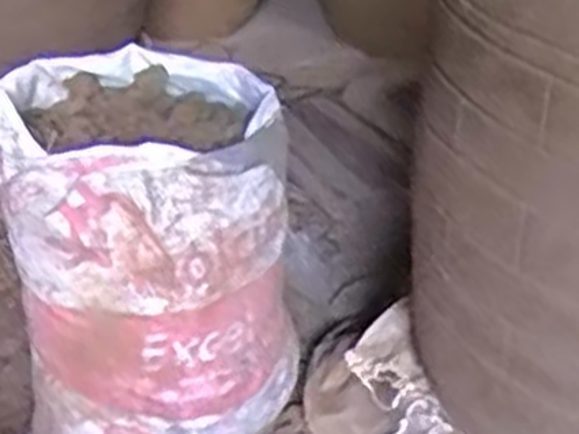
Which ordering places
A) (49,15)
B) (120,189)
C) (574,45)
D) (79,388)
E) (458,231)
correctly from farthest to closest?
(49,15) → (79,388) → (120,189) → (458,231) → (574,45)

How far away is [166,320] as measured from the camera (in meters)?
0.916

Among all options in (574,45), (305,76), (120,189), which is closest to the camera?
(574,45)

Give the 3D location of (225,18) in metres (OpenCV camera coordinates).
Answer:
(-0.111, -0.345, 1.690)

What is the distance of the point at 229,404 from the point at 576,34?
578 mm

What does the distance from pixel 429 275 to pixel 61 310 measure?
1.223ft

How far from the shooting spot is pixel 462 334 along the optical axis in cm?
72.9

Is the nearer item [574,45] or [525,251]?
[574,45]

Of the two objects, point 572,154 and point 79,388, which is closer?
point 572,154

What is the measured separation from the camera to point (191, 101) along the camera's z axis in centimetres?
102.4

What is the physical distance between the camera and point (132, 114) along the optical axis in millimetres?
974

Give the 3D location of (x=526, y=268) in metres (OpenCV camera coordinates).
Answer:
(0.153, 0.033, 0.632)

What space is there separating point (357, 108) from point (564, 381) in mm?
1002

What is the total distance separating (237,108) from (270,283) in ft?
0.615

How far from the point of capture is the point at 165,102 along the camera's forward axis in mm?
1008

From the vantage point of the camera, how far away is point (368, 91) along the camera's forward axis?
165.1 centimetres

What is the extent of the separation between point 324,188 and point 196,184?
501 millimetres

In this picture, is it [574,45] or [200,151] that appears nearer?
[574,45]

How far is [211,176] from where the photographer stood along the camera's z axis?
0.891 meters

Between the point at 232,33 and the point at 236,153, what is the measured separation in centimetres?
84.9

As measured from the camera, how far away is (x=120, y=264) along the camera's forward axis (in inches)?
34.94

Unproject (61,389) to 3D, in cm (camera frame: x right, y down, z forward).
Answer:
(-23.1, 17.6, 98.4)

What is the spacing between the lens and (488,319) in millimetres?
691
